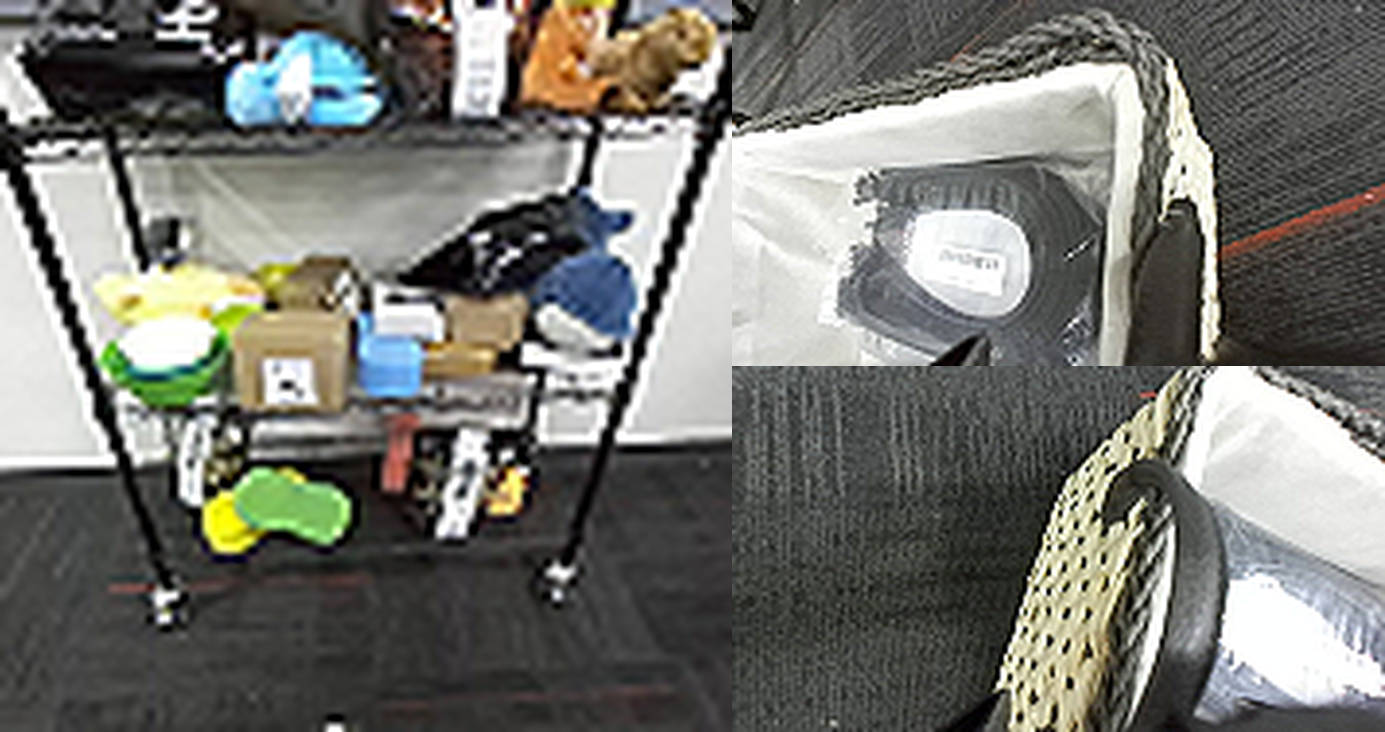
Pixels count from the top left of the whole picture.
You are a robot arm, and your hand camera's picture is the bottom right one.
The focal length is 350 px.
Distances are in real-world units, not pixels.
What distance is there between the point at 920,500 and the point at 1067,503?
4.62 inches

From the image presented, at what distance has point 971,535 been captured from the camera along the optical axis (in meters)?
0.285

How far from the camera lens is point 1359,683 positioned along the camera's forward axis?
0.285m

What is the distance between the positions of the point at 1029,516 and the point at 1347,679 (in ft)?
0.973

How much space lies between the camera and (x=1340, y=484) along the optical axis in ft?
0.680

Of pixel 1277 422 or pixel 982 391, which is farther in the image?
pixel 982 391

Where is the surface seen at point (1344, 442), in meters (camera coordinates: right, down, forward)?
(0.153, -0.061, 0.182)

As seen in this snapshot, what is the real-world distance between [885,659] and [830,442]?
0.168 meters

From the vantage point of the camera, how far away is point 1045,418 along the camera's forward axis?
0.322m

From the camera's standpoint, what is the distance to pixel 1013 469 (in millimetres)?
305

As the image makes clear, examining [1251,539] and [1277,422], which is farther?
[1251,539]

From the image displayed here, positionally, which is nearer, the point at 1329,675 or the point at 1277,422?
the point at 1277,422

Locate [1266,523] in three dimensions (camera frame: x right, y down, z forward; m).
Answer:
(0.166, -0.027, 0.271)

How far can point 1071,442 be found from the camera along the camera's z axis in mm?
328

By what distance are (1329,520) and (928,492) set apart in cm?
29.6

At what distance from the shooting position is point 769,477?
0.806 feet

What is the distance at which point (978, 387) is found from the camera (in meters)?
0.306
